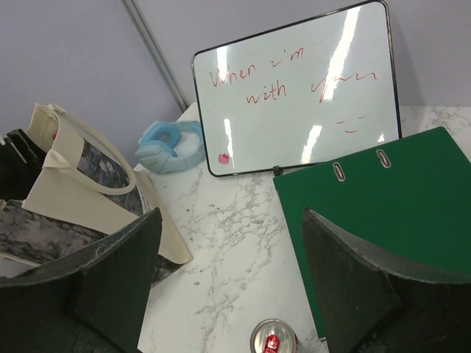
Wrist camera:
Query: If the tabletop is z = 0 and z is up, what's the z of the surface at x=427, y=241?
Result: 2.9 cm.
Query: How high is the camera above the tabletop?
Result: 47.3 cm.
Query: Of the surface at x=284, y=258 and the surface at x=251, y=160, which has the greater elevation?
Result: The surface at x=251, y=160.
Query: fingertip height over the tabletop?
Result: 35.9 cm.
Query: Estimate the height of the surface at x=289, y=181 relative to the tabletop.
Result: 6.9 cm.
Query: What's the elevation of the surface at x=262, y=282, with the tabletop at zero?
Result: 0.0 cm.
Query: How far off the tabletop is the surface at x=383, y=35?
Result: 19.9 cm.
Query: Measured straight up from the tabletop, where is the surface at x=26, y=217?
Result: 25.5 cm.
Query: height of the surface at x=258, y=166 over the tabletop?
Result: 3.1 cm.
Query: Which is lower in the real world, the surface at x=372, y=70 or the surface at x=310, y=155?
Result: The surface at x=310, y=155.
